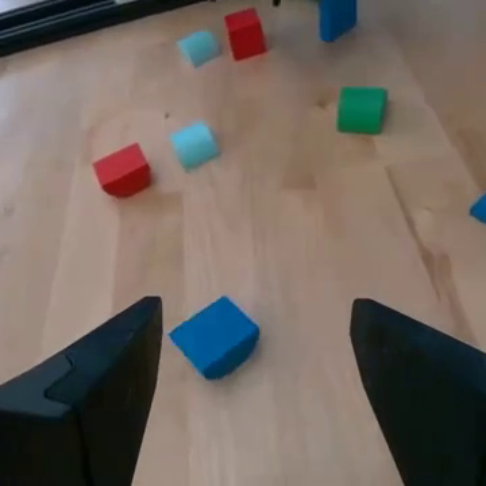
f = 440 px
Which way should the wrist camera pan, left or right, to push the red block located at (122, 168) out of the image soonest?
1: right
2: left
1
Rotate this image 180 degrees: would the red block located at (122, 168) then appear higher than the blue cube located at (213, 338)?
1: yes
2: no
2
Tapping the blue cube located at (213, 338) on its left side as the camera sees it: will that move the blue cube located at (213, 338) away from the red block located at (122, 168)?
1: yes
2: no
1
